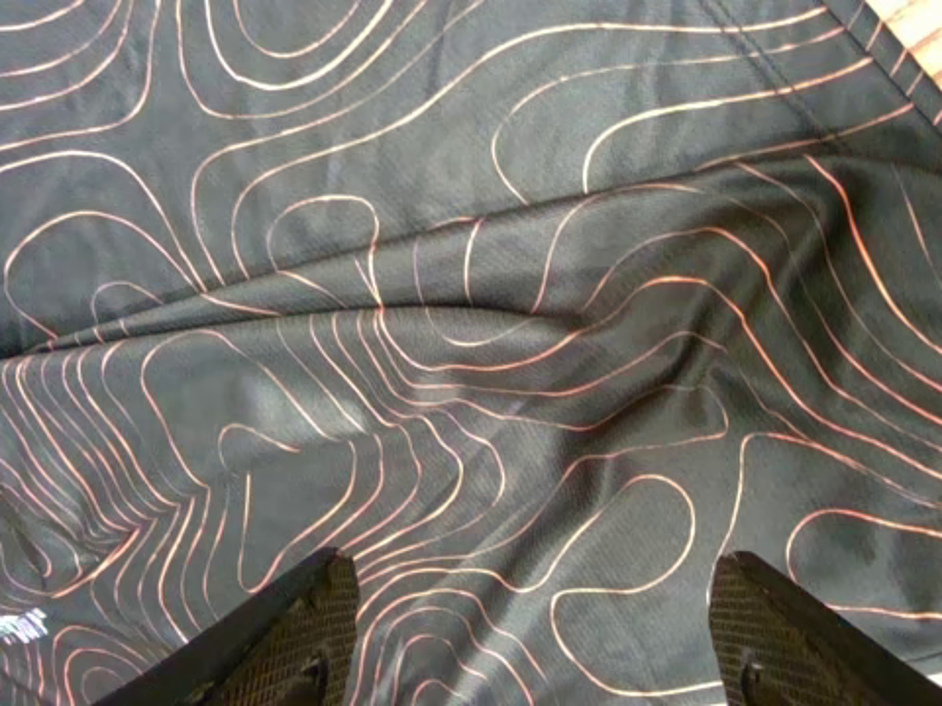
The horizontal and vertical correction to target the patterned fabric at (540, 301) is 0.2cm right and 0.3cm up.
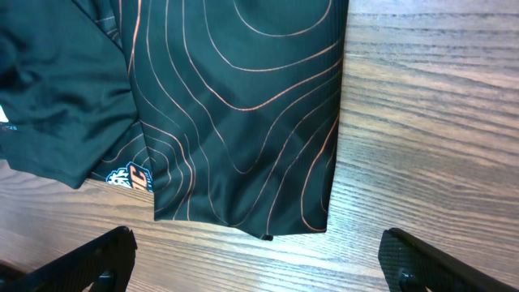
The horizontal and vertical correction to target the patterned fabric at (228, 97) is 2.2cm left and 2.3cm up.
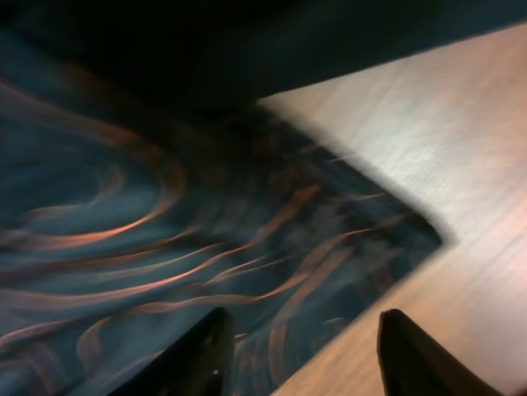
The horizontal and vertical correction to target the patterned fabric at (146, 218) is 6.2cm left and 0.6cm up.
